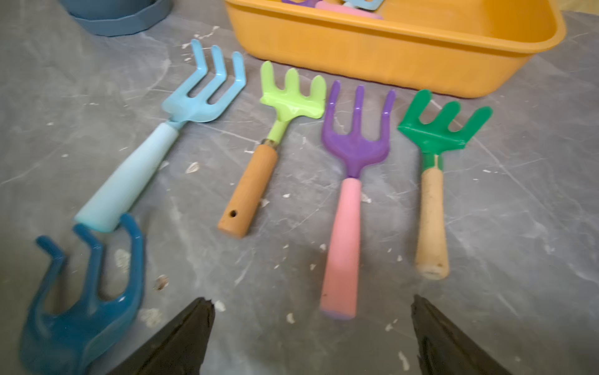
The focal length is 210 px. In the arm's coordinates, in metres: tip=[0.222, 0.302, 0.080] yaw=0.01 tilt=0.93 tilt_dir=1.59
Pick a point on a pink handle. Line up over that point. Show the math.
Pink handle: pixel (340, 285)
Spot straight below the gripper: (304, 306)
Gap right in the image ≈ 0.026 m
Gap up in the image ≈ 0.013 m
Image right, in the arm's axes = (cos(yaw), sin(yaw)) = (cos(0.01), sin(0.01)) = (1.000, 0.010)
Image up, in the arm's axes = (-sin(yaw), cos(yaw)) = (-0.010, 1.000)
Move = gap right × image right + gap up × image up = 0.026 × (1.000, 0.010) + 0.013 × (-0.010, 1.000) = (0.026, 0.013) m
Target = tip + move = (0.222, 0.302) + (0.026, 0.013) = (0.248, 0.315) m
Distance to move = √(0.026² + 0.013²) = 0.029 m
Lined up before the move (within 0.02 m)? 0.029 ≥ 0.02, so no
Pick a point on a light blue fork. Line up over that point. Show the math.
Light blue fork: pixel (111, 202)
Spot straight below the gripper: (304, 306)
Gap right in the image ≈ -0.161 m
Gap up in the image ≈ 0.069 m
Image right, in the arm's axes = (cos(yaw), sin(yaw)) = (cos(0.01), sin(0.01)) = (1.000, 0.010)
Image up, in the arm's axes = (-sin(yaw), cos(yaw)) = (-0.010, 1.000)
Move = gap right × image right + gap up × image up = -0.161 × (1.000, 0.010) + 0.069 × (-0.010, 1.000) = (-0.162, 0.067) m
Target = tip + move = (0.222, 0.302) + (-0.162, 0.067) = (0.060, 0.369) m
Distance to move = √((-0.162)² + 0.067²) = 0.175 m
Lined up before the move (within 0.02 m)? 0.175 ≥ 0.02, so no
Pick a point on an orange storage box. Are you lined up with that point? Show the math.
Orange storage box: pixel (452, 47)
Spot straight below the gripper: (304, 306)
Gap right in the image ≈ 0.142 m
Gap up in the image ≈ 0.211 m
Image right, in the arm's axes = (cos(yaw), sin(yaw)) = (cos(0.01), sin(0.01)) = (1.000, 0.010)
Image up, in the arm's axes = (-sin(yaw), cos(yaw)) = (-0.010, 1.000)
Move = gap right × image right + gap up × image up = 0.142 × (1.000, 0.010) + 0.211 × (-0.010, 1.000) = (0.140, 0.212) m
Target = tip + move = (0.222, 0.302) + (0.140, 0.212) = (0.362, 0.514) m
Distance to move = √(0.140² + 0.212²) = 0.254 m
Lined up (within 0.02 m)? 0.254 ≥ 0.02, so no
